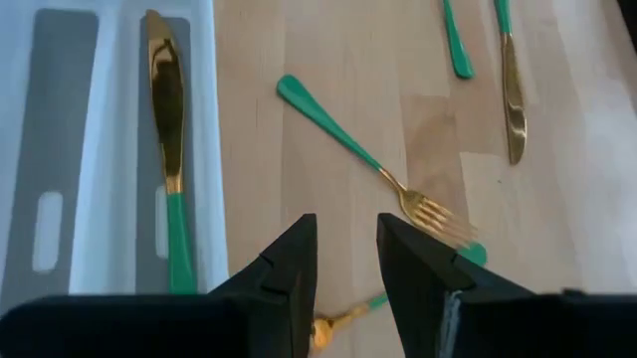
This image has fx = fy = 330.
need to line the fingers up with the fork seen at [368, 163], which way, left or right? Tell me briefly.

The fork seen at [368, 163] lies to the gripper's right.

If the hand keeps moving straight where it points, how far until the fingertips are level with the fork seen at [368, 163]? Tell me briefly.

The approach-axis offset between the TCP and the fork seen at [368, 163] is 12.9 centimetres.

